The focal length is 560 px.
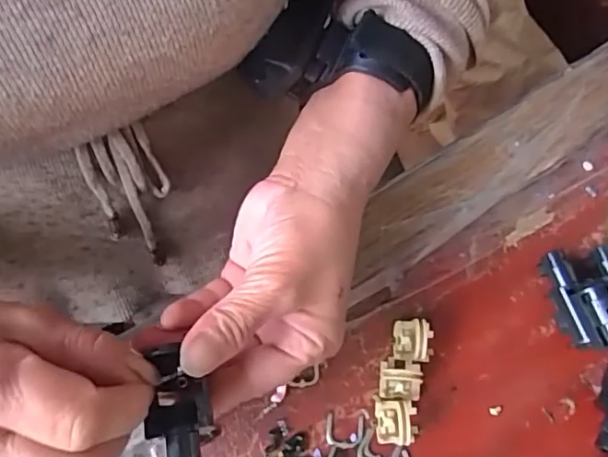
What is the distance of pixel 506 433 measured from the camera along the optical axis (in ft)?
0.968

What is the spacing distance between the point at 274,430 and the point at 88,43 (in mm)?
202

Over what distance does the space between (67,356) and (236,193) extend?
0.174m

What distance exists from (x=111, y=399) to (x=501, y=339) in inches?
8.48

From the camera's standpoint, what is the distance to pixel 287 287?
0.226 meters

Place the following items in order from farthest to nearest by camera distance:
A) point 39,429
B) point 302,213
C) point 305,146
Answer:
point 305,146
point 302,213
point 39,429

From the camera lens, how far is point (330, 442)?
290 mm

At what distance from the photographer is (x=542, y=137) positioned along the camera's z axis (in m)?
0.338

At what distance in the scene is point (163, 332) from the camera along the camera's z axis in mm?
235

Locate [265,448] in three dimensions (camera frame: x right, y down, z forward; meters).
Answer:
(-0.020, 0.112, 0.288)

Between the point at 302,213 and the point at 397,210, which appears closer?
the point at 302,213

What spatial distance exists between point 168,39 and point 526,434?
26.0cm

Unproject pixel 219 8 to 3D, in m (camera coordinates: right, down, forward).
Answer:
(-0.033, -0.087, 0.223)

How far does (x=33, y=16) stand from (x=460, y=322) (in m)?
0.252

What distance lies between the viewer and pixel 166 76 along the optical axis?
232 mm

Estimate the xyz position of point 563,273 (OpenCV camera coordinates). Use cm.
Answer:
(14.2, 2.4, 30.8)

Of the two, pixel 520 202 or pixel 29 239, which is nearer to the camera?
pixel 29 239

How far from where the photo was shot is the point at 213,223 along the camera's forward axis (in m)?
0.355

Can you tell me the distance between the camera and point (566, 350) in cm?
31.0

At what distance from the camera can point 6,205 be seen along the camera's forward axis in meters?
0.285

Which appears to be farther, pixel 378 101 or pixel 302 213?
pixel 378 101

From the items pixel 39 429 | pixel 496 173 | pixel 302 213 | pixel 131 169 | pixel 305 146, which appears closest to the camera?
pixel 39 429
